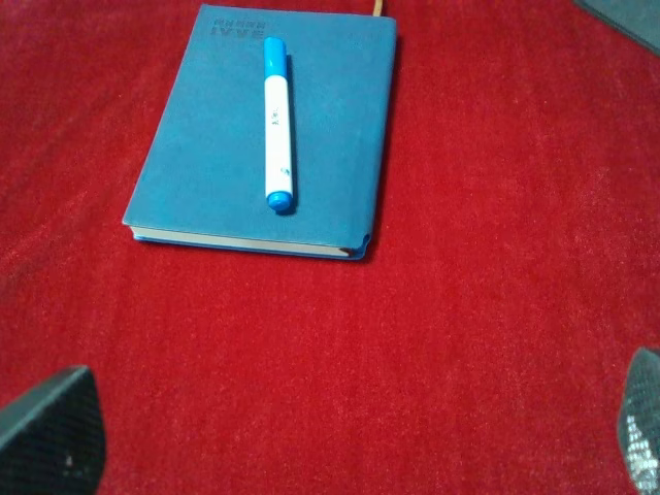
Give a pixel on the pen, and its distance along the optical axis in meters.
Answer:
[276,124], 0.405 meters

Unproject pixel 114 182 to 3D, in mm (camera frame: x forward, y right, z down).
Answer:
(419, -147, -46)

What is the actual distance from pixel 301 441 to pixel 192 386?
6.8 centimetres

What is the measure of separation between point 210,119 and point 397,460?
25.1 cm

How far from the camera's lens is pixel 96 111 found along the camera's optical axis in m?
0.452

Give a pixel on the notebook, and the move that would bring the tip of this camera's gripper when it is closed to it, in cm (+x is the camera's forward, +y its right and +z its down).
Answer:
(330, 124), offset (29.8, -0.7, -11.6)

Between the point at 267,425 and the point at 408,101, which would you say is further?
the point at 408,101

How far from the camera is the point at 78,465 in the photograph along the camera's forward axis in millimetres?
86

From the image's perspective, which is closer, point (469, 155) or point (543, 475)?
point (543, 475)

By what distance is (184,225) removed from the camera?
1.249ft

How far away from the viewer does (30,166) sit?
0.428m

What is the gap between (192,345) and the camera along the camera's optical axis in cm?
35.6

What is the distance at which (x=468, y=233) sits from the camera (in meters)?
0.391

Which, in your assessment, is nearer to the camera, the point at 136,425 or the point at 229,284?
the point at 136,425

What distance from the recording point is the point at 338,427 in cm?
33.0

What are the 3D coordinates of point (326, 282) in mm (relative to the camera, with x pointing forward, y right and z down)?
(376, -6, 18)

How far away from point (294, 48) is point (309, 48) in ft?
0.037

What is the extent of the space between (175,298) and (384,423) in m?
0.142

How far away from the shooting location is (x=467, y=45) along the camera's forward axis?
0.479m
